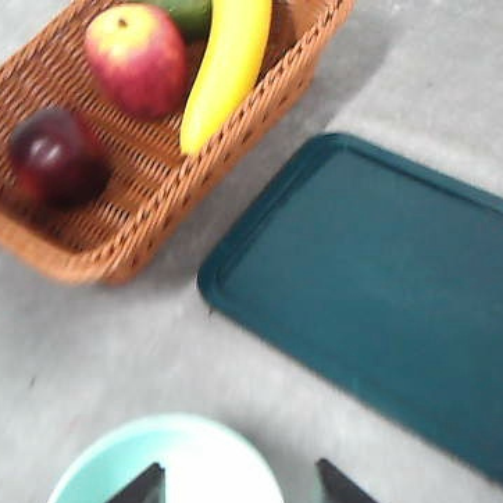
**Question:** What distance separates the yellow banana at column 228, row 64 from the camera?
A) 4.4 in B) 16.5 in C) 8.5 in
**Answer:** B)

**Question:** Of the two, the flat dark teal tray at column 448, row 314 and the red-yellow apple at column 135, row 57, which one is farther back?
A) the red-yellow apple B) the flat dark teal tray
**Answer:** A)

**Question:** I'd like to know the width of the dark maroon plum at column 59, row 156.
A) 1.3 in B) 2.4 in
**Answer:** B)

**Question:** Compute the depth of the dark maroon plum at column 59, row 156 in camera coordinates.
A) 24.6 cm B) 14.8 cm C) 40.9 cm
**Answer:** C)

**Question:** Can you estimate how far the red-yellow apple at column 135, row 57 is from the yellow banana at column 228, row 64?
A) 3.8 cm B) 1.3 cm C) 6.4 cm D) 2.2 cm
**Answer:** C)

